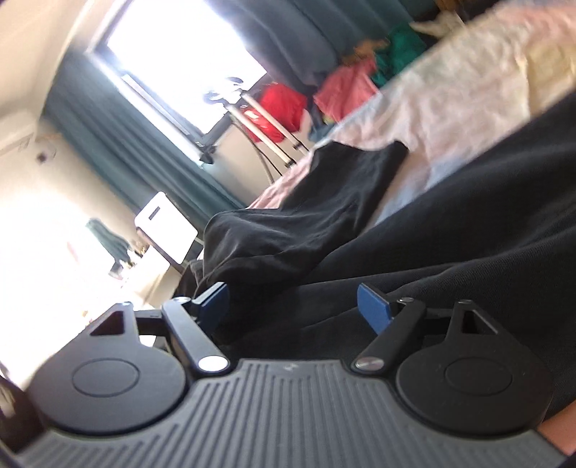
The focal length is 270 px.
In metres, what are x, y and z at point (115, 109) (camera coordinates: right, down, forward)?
(-1.416, -0.926, 1.642)

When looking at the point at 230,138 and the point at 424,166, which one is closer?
the point at 424,166

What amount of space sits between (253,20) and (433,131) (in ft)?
4.861

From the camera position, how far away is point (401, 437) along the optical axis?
0.121 ft

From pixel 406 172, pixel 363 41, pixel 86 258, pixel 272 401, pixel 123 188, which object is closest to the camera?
pixel 272 401

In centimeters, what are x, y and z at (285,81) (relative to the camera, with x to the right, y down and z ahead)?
(-5.3, -86.6, 144.8)

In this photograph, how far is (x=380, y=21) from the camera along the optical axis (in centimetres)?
116.0

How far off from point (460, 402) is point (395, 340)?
28mm

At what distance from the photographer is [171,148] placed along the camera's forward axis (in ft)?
6.035

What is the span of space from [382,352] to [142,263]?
5.554 ft

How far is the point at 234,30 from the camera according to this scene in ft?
4.238

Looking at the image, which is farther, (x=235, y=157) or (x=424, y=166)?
(x=235, y=157)

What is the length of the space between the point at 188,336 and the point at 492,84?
500 mm

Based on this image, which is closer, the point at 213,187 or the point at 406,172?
the point at 406,172

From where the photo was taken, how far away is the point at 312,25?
1.244 metres

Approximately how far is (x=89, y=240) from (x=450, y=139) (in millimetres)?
2402

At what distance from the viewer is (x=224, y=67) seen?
1547 millimetres

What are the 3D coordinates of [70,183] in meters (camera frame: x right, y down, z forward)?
(-1.964, -0.374, 1.732)

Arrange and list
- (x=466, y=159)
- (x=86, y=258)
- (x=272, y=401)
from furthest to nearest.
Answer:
(x=86, y=258), (x=466, y=159), (x=272, y=401)

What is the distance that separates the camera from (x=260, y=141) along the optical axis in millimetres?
1343

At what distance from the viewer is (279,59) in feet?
4.550

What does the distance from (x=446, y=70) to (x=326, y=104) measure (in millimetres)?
935

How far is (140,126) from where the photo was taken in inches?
68.27
